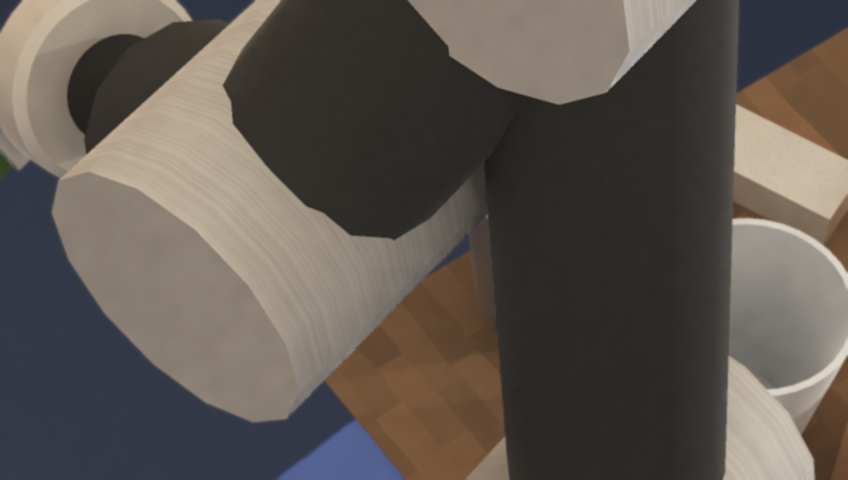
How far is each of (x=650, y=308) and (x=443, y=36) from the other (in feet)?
0.47

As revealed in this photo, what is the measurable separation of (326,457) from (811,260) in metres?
0.23

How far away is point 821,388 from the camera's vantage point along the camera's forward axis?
1.16 m

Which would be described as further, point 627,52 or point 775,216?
point 775,216

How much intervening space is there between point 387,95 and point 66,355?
124.6 centimetres

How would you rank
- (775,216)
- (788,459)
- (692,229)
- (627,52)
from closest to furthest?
(627,52)
(692,229)
(788,459)
(775,216)

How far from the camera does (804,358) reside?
122.0 centimetres

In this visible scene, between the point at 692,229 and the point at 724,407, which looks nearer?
the point at 692,229

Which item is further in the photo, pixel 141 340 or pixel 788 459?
pixel 788 459

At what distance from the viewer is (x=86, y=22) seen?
1.02 metres

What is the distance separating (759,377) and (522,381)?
30.7 cm

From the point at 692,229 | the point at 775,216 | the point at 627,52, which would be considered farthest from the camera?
the point at 775,216

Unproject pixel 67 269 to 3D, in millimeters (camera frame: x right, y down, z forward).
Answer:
(-263, 22, 2097)

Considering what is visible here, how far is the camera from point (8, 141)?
105.5 cm

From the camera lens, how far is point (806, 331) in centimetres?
121.2

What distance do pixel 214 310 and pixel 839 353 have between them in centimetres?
34.8

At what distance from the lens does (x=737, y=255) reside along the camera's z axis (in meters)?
1.20

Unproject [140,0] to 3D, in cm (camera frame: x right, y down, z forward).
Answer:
(-10.3, -8.7, 103.4)

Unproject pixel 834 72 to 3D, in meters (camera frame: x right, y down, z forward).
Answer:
(0.196, -0.080, 1.355)

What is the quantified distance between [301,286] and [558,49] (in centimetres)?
14.0

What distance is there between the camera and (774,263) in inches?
47.28

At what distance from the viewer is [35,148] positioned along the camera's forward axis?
3.386ft

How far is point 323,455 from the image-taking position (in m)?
1.23
